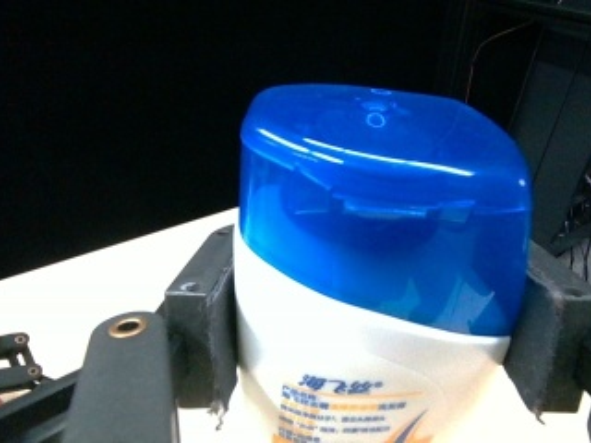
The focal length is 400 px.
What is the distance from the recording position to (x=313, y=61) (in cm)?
93.2

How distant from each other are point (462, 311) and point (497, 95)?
4.176ft

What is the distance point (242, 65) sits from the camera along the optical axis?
85.4 centimetres

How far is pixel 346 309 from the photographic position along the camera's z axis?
66 millimetres

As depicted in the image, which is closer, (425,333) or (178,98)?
(425,333)

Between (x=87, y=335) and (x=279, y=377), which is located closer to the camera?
(x=279, y=377)

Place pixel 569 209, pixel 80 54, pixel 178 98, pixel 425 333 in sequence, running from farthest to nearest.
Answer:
1. pixel 569 209
2. pixel 178 98
3. pixel 80 54
4. pixel 425 333

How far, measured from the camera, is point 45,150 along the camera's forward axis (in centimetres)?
75.7

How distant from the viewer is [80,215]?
2.782ft

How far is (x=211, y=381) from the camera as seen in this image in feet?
0.248

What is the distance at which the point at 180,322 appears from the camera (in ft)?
0.237

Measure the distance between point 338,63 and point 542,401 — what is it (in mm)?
994

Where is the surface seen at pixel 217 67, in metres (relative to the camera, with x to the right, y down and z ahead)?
(-0.158, -0.314, 0.829)

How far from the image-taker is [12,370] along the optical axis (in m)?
0.252

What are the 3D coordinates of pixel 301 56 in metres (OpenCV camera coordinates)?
(0.016, -0.375, 0.910)

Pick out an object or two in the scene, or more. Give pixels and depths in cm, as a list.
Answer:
- bottle (368,323): 6.5 cm
- blue flip cap (386,216): 6.0 cm

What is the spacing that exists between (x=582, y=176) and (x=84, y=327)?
1225 millimetres

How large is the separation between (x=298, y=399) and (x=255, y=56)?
2.867ft
